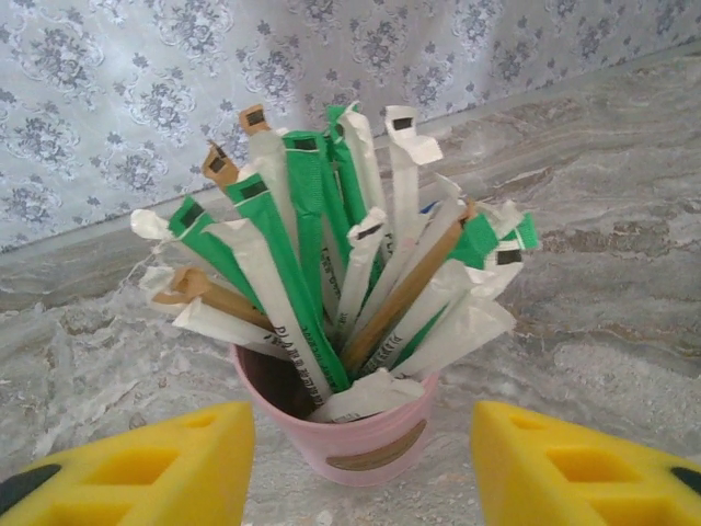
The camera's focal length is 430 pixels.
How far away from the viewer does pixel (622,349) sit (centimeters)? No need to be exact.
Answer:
About 34 centimeters
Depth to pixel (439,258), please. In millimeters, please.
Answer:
About 161 millimeters
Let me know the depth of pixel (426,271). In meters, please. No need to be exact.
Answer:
About 0.17 meters
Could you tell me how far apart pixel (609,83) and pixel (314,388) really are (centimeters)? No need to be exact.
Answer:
About 56 centimeters
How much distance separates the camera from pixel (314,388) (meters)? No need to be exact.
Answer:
About 0.21 meters
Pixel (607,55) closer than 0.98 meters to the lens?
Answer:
Yes
